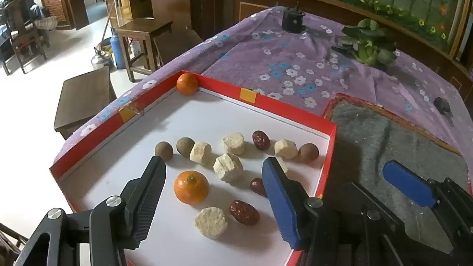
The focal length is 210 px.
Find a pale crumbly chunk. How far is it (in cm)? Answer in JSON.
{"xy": [228, 166], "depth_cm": 19.8}
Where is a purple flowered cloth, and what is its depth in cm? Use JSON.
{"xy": [294, 69], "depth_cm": 40.3}
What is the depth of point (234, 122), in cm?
28.8
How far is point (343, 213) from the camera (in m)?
0.068
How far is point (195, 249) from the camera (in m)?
0.159
